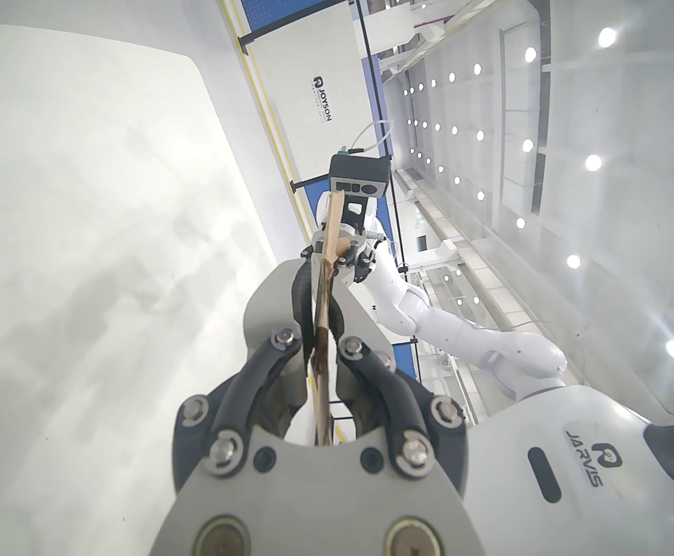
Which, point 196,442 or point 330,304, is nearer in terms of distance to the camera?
point 196,442

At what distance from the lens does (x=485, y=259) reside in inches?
222.21

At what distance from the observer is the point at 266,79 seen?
2.494 m

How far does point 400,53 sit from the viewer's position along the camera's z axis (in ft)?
16.062

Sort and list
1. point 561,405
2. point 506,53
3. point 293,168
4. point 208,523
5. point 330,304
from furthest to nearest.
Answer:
point 506,53 > point 293,168 > point 561,405 > point 330,304 > point 208,523

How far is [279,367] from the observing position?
0.084 meters

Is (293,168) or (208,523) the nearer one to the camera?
(208,523)

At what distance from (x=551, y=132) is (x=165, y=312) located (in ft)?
17.696

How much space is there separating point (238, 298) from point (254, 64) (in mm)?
2999

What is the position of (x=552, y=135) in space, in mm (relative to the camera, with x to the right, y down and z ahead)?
(3483, -2223, 3528)

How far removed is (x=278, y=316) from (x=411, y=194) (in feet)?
23.864

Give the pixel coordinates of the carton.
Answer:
[320, 367]

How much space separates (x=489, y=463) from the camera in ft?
1.184

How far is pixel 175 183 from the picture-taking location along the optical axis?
0.374 meters

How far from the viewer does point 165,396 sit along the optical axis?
295 millimetres

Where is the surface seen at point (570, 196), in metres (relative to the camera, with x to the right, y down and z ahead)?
(3.733, -1.301, 3.538)

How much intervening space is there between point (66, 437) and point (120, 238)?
0.199 m

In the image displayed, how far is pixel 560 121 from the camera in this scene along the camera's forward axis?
333.4 cm
